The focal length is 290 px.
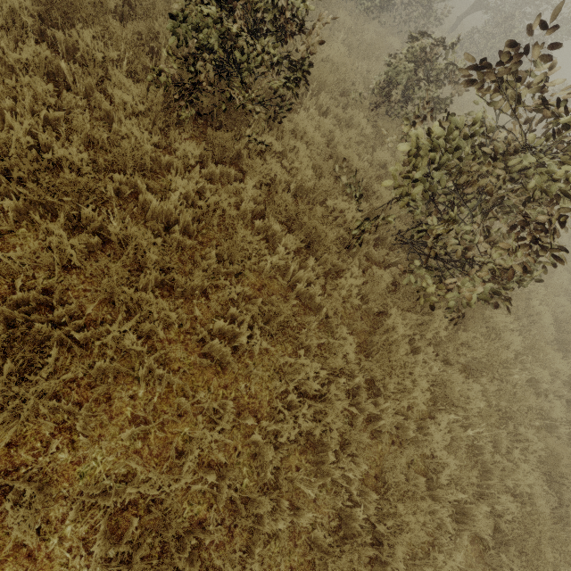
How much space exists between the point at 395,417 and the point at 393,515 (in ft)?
3.55

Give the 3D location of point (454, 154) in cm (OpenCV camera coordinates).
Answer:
(201, -155, 340)

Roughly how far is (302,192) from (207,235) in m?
2.09

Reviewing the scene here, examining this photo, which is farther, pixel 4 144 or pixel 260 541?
pixel 4 144

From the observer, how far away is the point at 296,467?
10.7 feet

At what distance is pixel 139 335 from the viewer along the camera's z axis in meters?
2.99

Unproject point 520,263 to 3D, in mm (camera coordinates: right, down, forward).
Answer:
(3561, -331, 4324)

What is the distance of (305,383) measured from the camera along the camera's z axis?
3445 mm

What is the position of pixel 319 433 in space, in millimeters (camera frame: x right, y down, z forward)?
(391, 1681, 3250)

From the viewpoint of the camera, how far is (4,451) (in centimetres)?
230

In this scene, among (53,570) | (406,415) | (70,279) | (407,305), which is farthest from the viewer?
(407,305)

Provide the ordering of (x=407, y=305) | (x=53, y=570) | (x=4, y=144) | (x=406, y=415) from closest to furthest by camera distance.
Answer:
(x=53, y=570) < (x=4, y=144) < (x=406, y=415) < (x=407, y=305)

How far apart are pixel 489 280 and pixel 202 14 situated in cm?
556

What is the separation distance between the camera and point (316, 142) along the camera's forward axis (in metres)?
5.49

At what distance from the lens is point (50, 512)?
2.28 metres

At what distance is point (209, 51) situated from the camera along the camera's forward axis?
3918 mm

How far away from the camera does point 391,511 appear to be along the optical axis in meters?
2.97

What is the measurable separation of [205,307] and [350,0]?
13832mm

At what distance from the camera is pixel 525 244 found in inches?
130

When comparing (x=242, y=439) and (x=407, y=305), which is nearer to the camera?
(x=242, y=439)

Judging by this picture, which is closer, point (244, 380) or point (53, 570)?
point (53, 570)

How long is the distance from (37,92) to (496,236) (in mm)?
6195

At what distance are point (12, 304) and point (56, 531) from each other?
193cm
